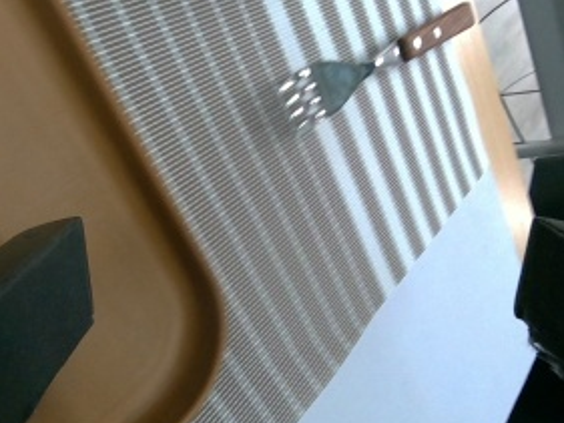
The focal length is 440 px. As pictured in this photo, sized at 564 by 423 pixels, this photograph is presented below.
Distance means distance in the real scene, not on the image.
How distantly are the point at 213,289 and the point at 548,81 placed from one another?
2.149 metres

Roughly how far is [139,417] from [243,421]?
1.86 inches

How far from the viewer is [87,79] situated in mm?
116

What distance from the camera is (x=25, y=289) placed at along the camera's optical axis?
66 millimetres

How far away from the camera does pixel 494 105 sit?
0.335 m

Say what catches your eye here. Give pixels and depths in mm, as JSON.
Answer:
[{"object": "spatula", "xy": [320, 89], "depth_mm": 187}]

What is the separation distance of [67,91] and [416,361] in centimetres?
21.9

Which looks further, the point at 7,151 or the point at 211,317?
the point at 211,317

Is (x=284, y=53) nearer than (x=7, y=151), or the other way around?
(x=7, y=151)

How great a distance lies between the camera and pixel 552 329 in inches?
3.42

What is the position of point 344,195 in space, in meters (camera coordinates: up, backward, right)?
(0.007, -0.203, 0.029)

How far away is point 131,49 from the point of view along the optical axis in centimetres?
13.3

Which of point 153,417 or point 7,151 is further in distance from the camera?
point 153,417

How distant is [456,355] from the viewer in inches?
10.86

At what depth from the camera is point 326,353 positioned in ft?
0.638

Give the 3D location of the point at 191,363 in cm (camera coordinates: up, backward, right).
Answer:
(-4.9, -13.9, -2.9)

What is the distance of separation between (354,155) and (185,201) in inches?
3.71

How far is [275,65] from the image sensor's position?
174 millimetres
